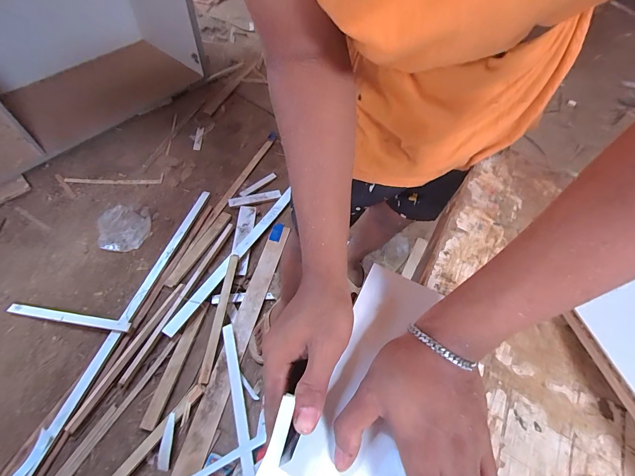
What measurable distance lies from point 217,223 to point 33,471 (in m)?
0.89

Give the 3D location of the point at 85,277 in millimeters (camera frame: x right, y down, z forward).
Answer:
(-821, 139, 1097)

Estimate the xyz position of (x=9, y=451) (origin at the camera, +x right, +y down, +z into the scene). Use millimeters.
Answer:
(-813, 565, 818)

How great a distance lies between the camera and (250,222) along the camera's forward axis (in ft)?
4.29

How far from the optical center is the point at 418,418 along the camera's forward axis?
22.6 cm

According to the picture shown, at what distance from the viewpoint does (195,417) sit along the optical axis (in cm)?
89.8

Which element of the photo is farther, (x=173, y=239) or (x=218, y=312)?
(x=173, y=239)

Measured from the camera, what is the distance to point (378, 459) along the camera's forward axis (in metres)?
0.25

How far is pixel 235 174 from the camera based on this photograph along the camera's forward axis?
1.45 meters

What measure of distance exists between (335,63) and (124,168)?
1.37 metres

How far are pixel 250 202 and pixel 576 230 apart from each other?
1270 mm

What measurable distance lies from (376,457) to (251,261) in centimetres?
101.5

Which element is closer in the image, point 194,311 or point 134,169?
point 194,311

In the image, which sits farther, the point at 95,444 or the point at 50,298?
the point at 50,298

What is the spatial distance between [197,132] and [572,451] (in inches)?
67.67

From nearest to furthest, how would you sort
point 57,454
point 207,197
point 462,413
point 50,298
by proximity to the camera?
1. point 462,413
2. point 57,454
3. point 50,298
4. point 207,197

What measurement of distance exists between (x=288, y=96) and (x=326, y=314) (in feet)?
0.70

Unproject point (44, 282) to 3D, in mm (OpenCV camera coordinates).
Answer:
(-958, 155, 1085)

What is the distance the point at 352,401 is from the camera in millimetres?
252

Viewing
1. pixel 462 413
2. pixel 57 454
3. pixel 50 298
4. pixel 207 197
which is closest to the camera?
pixel 462 413

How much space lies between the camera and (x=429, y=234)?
1.31 meters

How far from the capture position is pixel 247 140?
1.58 m

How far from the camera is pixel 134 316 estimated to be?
40.84 inches
